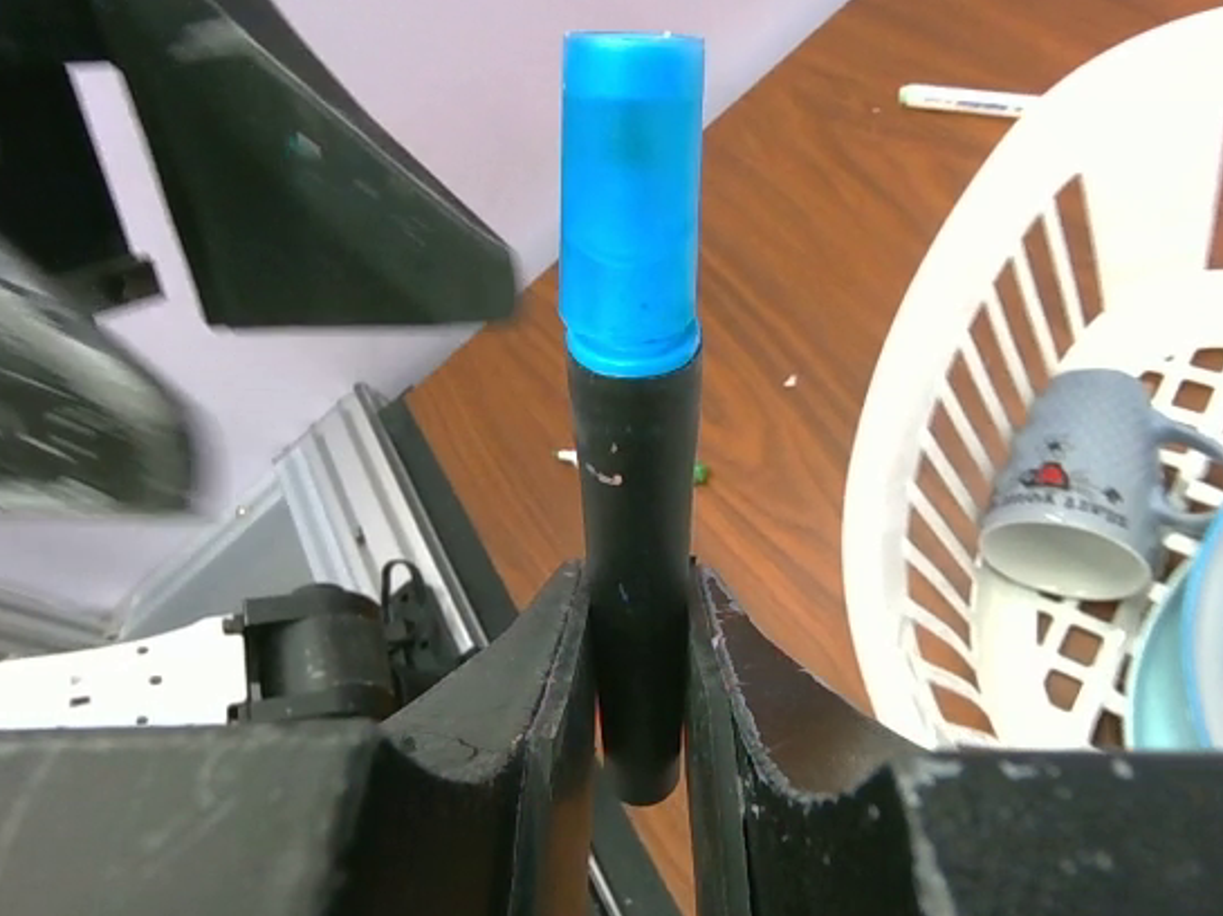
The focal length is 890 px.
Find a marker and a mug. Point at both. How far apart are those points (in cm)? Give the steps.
Marker: at (633, 88), depth ≈ 8.4 cm
Mug: at (1076, 517), depth ≈ 34.5 cm
Gap across the image ≈ 17.8 cm
Depth gap = 34.5 − 8.4 = 26.1 cm
Straight-line distance = √(gap across the image² + depth gap²) = √(17.8² + 26.1²) = 31.6 cm
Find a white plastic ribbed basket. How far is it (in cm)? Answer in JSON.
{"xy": [1152, 230], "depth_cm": 38.1}
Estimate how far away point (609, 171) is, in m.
0.089
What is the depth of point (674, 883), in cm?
43.8
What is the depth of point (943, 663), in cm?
35.7
